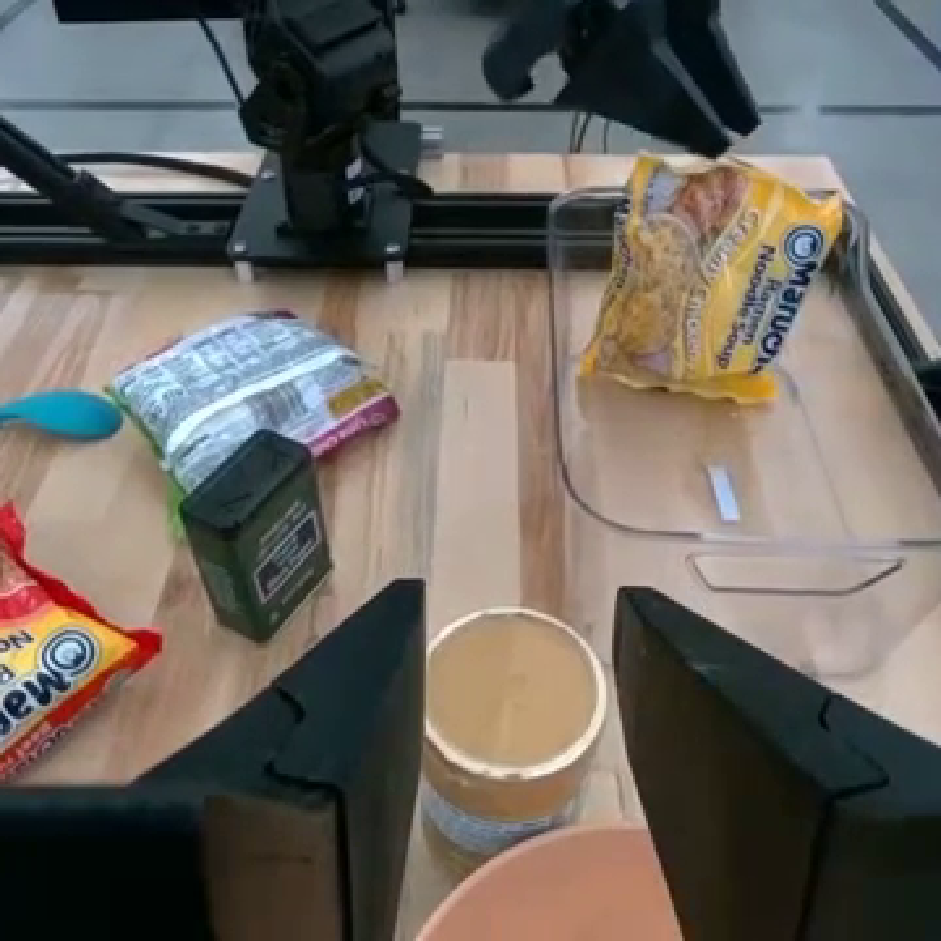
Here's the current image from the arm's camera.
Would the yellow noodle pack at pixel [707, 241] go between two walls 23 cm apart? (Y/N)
Y
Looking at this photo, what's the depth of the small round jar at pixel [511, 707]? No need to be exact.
25 cm
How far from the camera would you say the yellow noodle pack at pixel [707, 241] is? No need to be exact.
45 cm
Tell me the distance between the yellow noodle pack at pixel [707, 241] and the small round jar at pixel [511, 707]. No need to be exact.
30 cm
